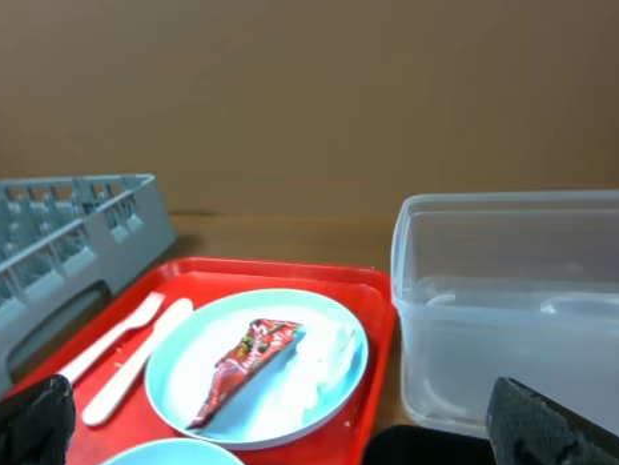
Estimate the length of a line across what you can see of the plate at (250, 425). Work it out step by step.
Physical size ≈ 17.9 cm
Edge pixels: (149, 397), (367, 342)
Size in pixels = sqrt((367 - 149)^2 + (397 - 342)^2) = 225 px
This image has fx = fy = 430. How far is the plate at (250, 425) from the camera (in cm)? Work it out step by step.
Depth = focal length * physical size / size in pixels = 430 * 17.9 / 225 = 34.2 cm
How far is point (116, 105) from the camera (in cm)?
68.6
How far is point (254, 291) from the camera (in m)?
0.484
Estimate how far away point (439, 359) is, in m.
0.270
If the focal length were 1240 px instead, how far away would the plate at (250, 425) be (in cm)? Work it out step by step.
Depth = focal length * physical size / size in pixels = 1240 * 17.9 / 225 = 98.6 cm
